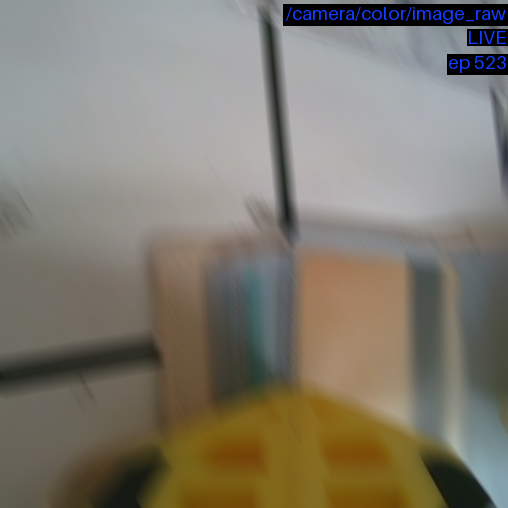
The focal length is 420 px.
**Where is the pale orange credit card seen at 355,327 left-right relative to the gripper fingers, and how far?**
Maybe 15 mm right.

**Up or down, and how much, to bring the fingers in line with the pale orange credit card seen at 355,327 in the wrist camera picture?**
It's 9 mm up.

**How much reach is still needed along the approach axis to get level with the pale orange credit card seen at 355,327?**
Something like 19 mm.

